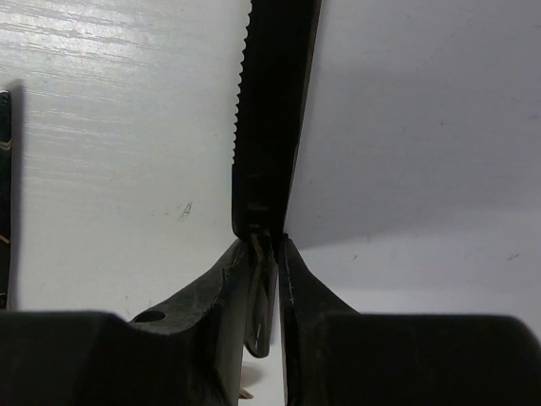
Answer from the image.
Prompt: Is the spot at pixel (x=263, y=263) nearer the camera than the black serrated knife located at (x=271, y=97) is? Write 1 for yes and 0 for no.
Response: 0

